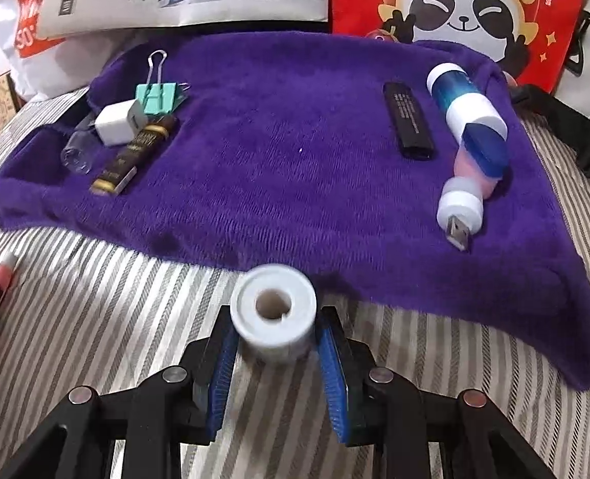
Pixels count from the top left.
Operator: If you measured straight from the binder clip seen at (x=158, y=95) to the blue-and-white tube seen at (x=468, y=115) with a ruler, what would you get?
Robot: ~21.8 centimeters.
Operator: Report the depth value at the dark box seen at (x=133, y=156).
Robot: ~17.5 centimeters.
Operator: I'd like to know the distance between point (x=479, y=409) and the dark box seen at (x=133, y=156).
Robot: ~21.0 centimeters.
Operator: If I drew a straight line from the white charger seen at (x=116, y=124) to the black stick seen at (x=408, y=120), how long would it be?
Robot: ~19.5 centimeters.
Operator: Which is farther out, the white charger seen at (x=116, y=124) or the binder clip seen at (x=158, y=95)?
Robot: The binder clip.
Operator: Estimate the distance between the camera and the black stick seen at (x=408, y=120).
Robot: ~18.2 centimeters.
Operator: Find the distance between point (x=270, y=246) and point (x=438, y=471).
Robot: ~11.3 centimeters.
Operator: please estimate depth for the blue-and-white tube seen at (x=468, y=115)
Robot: ~15.6 centimeters.
